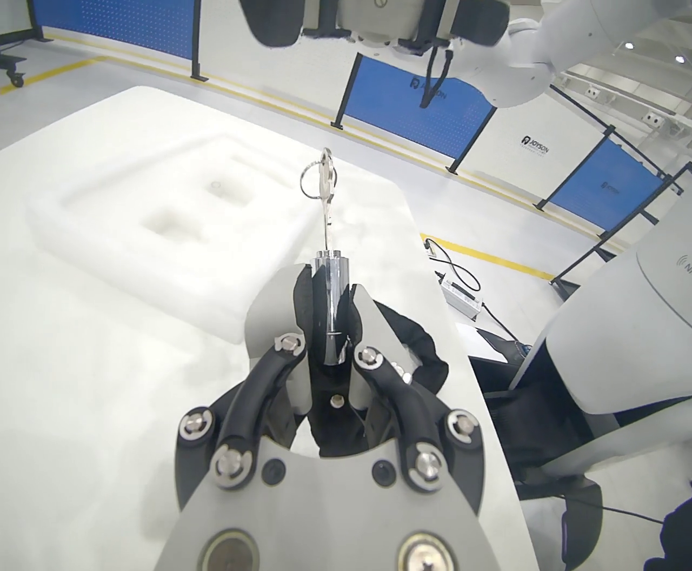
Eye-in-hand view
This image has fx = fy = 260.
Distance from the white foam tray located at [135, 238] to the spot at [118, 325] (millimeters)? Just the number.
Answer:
72
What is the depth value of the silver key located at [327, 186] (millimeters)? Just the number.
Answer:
131
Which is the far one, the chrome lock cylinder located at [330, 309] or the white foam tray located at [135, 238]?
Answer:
white foam tray
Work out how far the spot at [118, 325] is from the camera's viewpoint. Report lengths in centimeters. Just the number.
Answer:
19.3
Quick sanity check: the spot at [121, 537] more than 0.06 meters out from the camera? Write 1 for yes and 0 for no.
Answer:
1
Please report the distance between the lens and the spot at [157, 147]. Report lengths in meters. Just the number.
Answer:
0.302
